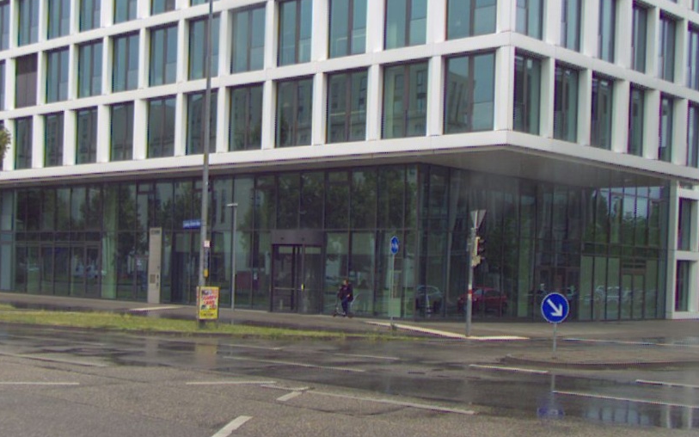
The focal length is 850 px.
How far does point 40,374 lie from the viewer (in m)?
11.1

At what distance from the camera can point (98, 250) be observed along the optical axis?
150 feet

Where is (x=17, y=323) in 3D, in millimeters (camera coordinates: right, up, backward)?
(-9406, -2850, -23024)

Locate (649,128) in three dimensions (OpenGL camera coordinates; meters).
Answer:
(12.63, 3.62, -39.98)

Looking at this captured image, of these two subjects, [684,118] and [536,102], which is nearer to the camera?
[536,102]

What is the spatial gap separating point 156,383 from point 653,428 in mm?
6008

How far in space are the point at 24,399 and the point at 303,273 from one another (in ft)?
94.5

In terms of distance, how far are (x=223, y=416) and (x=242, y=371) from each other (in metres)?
4.39

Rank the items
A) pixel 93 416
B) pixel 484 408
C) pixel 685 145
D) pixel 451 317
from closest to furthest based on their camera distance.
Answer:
pixel 93 416
pixel 484 408
pixel 451 317
pixel 685 145

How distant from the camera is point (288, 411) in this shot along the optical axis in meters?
9.34

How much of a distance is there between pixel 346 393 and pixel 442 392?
140 cm

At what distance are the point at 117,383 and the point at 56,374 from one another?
3.79ft

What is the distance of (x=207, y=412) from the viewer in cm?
883

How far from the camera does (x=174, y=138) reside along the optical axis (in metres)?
40.5

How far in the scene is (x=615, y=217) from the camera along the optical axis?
4716cm

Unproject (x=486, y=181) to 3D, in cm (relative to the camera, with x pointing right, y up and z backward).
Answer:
(582, 153, -3936)

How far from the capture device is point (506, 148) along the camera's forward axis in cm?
3324

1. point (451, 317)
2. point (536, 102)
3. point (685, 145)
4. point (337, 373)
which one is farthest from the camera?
point (685, 145)

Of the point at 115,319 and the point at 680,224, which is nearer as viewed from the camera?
the point at 115,319

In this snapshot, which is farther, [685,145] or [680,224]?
[680,224]

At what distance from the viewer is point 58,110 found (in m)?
45.5

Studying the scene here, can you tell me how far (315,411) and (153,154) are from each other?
109 ft

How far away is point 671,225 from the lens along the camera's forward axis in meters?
51.8
